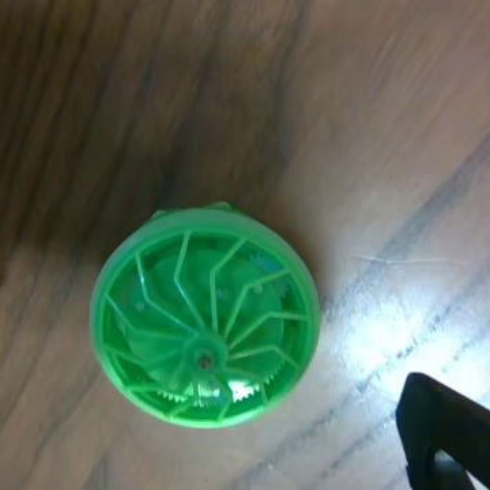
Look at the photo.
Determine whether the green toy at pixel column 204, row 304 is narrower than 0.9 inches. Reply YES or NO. NO
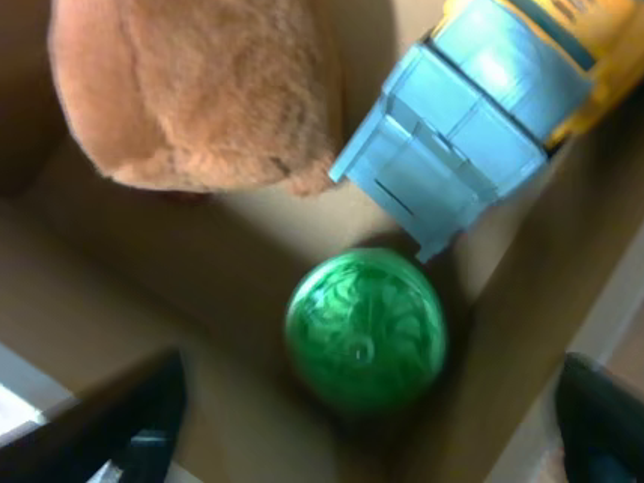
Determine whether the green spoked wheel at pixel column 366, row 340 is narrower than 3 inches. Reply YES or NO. YES
